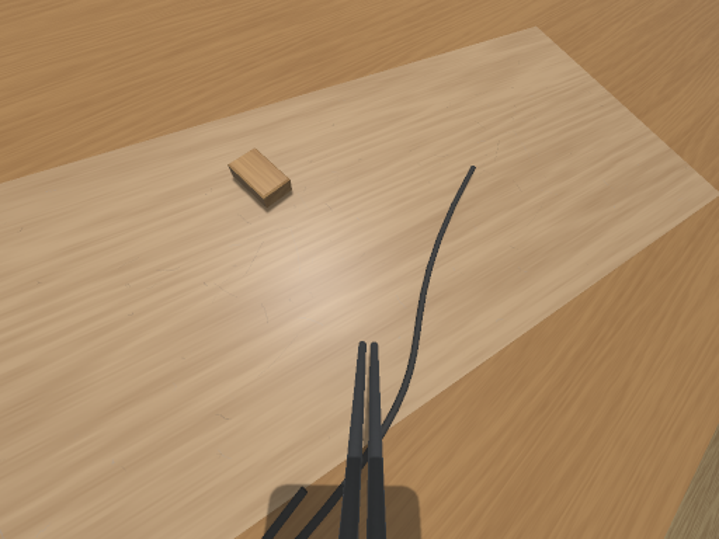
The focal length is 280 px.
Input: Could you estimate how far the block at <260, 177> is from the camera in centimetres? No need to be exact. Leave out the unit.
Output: 15
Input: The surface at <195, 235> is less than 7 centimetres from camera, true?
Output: no
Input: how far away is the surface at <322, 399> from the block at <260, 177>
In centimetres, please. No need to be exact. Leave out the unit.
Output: 12
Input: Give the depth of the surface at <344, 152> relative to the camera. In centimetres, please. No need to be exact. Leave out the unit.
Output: 18
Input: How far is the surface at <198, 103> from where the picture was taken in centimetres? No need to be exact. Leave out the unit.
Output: 18
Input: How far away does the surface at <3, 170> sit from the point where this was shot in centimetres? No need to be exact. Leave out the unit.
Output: 15
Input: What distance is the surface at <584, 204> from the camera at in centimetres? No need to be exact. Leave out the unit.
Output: 19
